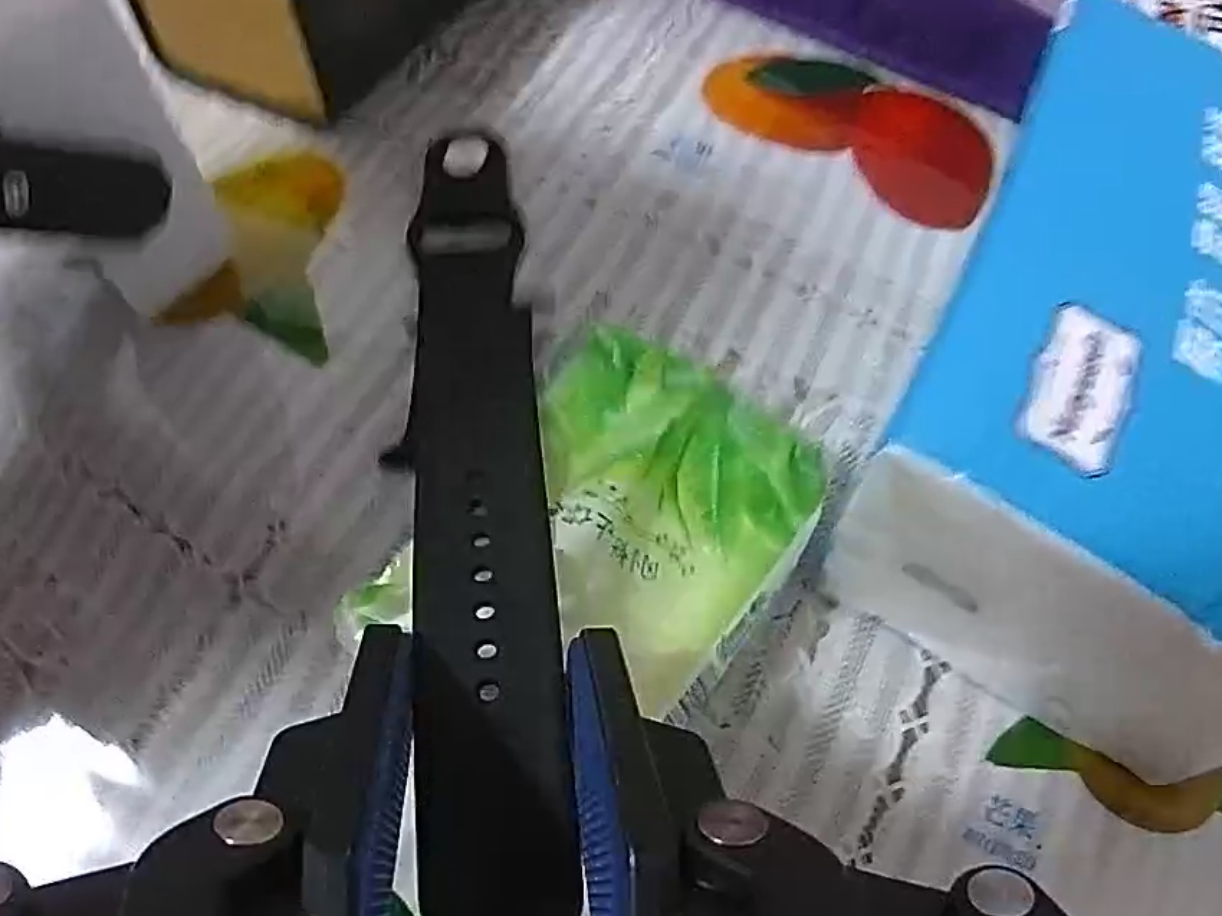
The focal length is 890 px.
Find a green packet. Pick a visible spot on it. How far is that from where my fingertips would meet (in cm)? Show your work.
Where the fingertips would meet: pixel (497, 673), depth ≈ 12.9 cm
Green packet: pixel (683, 498), depth ≈ 14.1 cm
Ahead = object depth − fingertip depth = 14.1 − 12.9 = 1.2 cm
Right of the fingertips ≈ 3.0 cm
Down from the fingertips ≈ -2.5 cm
Total distance = √(ahead² + right² + down²) = √(1.2² + 3.0² + (-2.5)²) = 4.1 cm
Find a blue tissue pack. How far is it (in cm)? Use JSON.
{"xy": [1106, 485], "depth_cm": 10.2}
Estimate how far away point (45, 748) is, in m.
0.155
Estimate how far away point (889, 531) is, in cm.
12.6
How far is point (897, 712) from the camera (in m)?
0.143
